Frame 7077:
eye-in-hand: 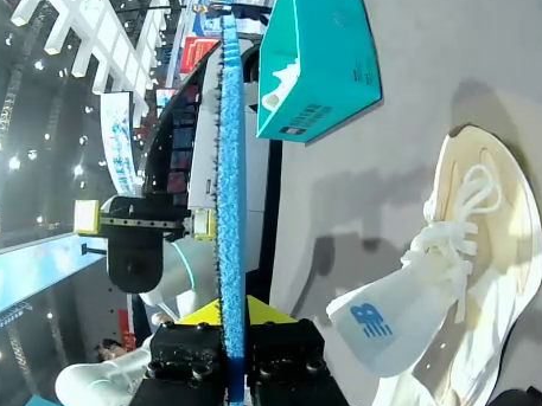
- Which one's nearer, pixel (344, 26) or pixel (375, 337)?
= pixel (375, 337)
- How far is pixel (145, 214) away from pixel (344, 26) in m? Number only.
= 0.408
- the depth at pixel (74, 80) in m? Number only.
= 4.485
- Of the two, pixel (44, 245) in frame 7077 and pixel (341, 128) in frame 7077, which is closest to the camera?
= pixel (341, 128) in frame 7077
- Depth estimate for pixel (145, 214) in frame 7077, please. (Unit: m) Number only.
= 0.242
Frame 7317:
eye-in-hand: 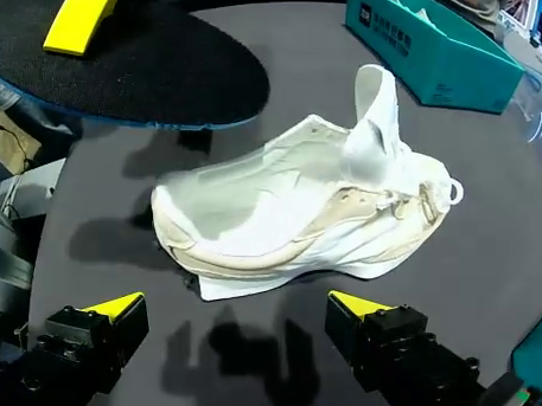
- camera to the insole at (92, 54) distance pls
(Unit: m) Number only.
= 0.075
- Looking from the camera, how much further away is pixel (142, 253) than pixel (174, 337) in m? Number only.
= 0.040
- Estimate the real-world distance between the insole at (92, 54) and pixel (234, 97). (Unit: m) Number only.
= 0.074
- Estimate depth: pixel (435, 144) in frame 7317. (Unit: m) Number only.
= 0.315
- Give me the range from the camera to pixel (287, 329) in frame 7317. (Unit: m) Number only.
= 0.201
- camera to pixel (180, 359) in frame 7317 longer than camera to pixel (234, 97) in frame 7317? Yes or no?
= yes
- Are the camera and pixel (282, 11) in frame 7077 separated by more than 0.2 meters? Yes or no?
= yes
